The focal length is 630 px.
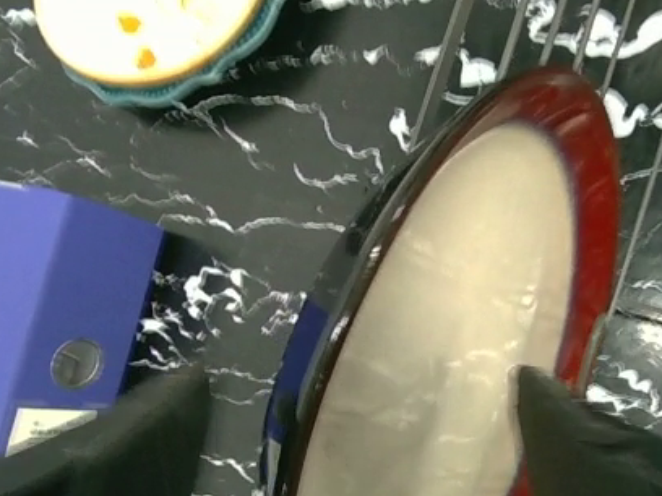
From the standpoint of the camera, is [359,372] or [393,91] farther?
[393,91]

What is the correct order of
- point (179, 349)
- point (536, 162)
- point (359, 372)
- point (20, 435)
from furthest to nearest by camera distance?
1. point (179, 349)
2. point (20, 435)
3. point (536, 162)
4. point (359, 372)

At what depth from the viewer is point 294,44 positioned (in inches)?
15.22

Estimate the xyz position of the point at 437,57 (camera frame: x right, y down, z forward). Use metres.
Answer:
(0.057, -0.101, 0.344)

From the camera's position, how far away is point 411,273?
0.17m

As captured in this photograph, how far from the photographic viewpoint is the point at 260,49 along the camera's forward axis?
0.40 meters

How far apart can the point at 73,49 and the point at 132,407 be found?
36.3 cm

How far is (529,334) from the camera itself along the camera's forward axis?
0.24m

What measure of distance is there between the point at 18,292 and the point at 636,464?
32.4 cm

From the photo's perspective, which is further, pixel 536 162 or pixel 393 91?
pixel 393 91

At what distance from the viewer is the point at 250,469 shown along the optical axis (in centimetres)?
33.6

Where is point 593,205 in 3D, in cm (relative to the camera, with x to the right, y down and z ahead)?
(9.9, -1.6, 23.4)

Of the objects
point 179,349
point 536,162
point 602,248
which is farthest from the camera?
point 179,349

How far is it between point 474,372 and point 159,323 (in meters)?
0.23

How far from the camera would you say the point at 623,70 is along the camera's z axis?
29.9cm

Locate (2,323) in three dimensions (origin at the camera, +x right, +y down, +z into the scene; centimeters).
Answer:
(-17.1, 4.0, 33.8)

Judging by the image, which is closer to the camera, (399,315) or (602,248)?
(399,315)

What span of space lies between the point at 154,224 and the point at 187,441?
26.8 cm

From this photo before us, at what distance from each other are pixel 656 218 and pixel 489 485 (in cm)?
14.2

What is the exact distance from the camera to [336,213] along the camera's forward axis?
34.8cm

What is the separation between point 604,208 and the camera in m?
0.24

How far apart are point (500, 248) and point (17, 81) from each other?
16.47 inches

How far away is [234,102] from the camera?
0.40 meters
